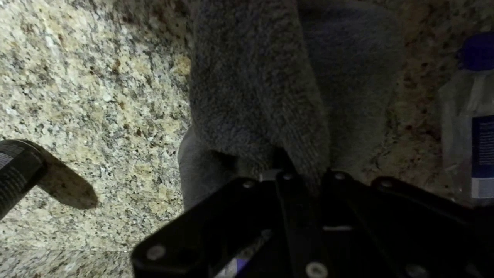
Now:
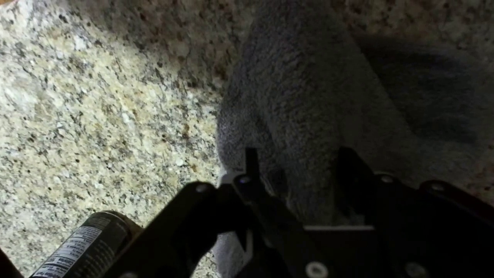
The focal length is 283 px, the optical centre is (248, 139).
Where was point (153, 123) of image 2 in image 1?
[81, 52]
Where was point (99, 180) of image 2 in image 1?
[12, 106]
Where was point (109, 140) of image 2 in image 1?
[27, 63]
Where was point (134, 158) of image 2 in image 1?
[56, 87]
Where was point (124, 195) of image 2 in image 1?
[41, 125]
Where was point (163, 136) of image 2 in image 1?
[91, 68]
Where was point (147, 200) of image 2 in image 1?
[67, 133]
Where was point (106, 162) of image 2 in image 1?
[22, 87]
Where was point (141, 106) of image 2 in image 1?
[68, 32]
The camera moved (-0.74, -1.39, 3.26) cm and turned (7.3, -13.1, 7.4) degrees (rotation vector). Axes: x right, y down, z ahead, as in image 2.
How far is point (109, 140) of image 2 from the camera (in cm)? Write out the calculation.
In image 1: (27, 63)
Lens distortion: small
Corrected for the turn = (27, 63) rotated by (-7.3, 13.1, -7.4) degrees = (115, 129)
Disparity in y = 129 - 140 = -11 px
Pixels from centre = 129 - 139 = -10 px
Depth = (focal length × move down - pixels from centre × move ahead) / disparity = (283 × (-1.39) - (-10) × 3.26) / (-11) = (-393.37 - (-32.6)) / (-11) = -360.77 / (-11) = 32.8 cm
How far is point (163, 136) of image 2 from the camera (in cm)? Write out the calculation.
In image 1: (91, 68)
Lens distortion: small
Corrected for the turn = (91, 68) rotated by (-7.3, 13.1, -7.4) degrees = (165, 125)
Disparity in y = 125 - 136 = -11 px
Pixels from centre = 125 - 139 = -14 px
Depth = (focal length × move down - pixels from centre × move ahead) / disparity = (283 × (-1.39) - (-14) × 3.26) / (-11) = (-393.37 - (-45.64)) / (-11) = -347.73 / (-11) = 31.6 cm
